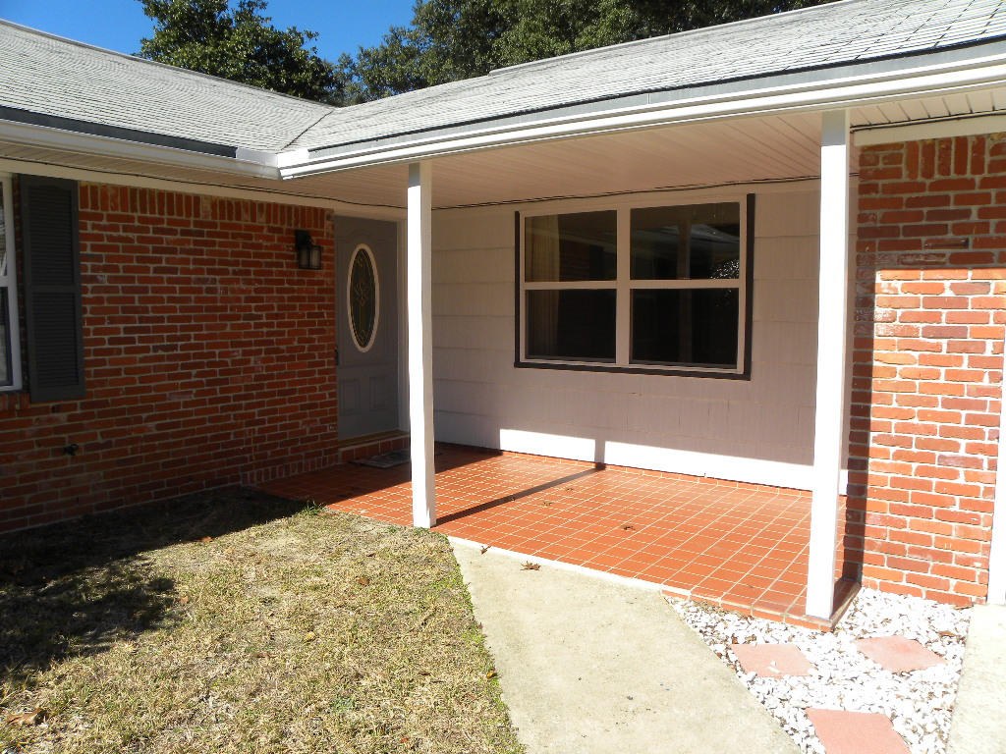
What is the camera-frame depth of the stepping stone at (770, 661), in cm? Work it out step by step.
Opposite edges: (737, 660), (808, 661)
Physical size across the view ≈ 29.8 cm
Apparent size = √((808 - 737)² + (661 - 660)²) = 71 px
Focal length ≈ 760 px
Depth = focal length · physical size / apparent size = 760 · 29.8 / 71 = 319.0 cm
